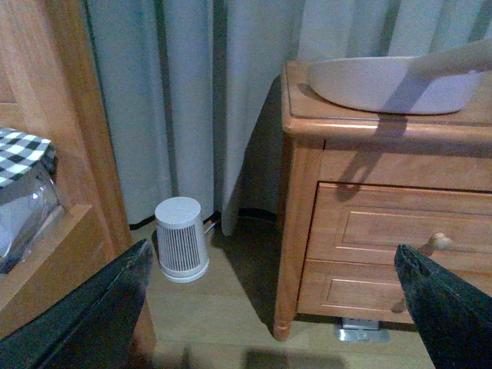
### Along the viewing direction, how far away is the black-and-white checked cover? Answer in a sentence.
The black-and-white checked cover sits about 300 millimetres away.

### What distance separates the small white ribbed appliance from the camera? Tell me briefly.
About 766 millimetres.

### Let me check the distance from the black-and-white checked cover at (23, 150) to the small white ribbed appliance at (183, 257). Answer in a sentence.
I'd say 515 millimetres.

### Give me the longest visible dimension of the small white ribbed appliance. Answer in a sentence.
It measures roughly 218 millimetres.

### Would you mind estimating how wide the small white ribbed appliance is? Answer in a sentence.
I'd say 115 millimetres.

